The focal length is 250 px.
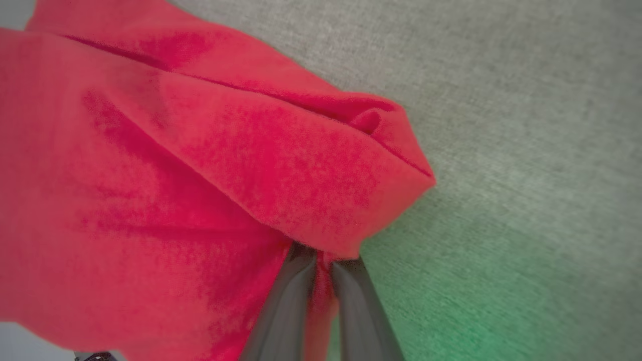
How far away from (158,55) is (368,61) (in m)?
0.098

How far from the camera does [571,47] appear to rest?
74 mm

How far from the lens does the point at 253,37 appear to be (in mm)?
108

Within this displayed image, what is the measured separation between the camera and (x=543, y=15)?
76 mm

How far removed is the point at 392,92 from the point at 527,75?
43mm

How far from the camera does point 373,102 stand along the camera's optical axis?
0.084m

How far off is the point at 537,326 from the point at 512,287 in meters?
0.015

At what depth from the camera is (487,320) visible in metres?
0.081

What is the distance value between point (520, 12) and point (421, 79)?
3.8cm

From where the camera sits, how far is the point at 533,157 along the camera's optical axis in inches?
3.03

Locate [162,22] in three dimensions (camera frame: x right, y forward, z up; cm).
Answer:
(-7.7, 11.6, 8.6)

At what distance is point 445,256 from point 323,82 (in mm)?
78

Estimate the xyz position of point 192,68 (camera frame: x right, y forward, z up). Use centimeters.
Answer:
(-6.0, 11.4, 6.2)

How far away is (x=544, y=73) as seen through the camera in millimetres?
76

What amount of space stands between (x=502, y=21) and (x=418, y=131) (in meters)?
0.045

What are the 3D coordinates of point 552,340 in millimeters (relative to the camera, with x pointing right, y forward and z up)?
(75, 76, -45)

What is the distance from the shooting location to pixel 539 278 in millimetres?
77

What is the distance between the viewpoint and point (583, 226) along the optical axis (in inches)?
2.88
